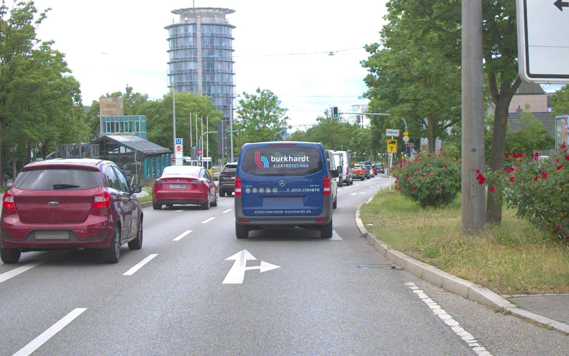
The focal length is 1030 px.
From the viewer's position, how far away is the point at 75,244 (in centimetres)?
1391

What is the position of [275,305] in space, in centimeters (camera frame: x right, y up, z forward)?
(-9, -132, 1071)

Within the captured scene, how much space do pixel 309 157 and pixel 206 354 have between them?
11124 millimetres

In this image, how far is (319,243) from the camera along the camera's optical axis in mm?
18623

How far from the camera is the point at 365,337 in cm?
888

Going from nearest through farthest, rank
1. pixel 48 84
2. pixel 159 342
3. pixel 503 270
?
pixel 159 342, pixel 503 270, pixel 48 84

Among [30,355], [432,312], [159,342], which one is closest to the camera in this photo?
[30,355]

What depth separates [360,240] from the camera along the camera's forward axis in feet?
63.3

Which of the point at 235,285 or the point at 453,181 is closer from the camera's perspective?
the point at 235,285

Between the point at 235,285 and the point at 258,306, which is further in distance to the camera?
the point at 235,285

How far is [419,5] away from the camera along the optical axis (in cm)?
1763

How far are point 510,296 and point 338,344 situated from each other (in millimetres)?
2634

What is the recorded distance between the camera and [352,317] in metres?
9.99

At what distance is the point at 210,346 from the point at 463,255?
625 centimetres

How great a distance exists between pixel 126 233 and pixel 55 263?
112cm

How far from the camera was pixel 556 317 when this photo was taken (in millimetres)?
9356

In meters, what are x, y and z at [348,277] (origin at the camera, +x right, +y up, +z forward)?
(0.81, -1.26, 13.11)

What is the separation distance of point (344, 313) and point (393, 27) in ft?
70.8

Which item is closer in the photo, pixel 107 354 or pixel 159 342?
pixel 107 354

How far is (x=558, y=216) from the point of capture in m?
14.1

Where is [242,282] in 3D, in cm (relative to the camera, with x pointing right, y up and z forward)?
(-52, -128, 1272)

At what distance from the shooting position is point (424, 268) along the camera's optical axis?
13.1m

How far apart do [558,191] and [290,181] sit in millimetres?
6087
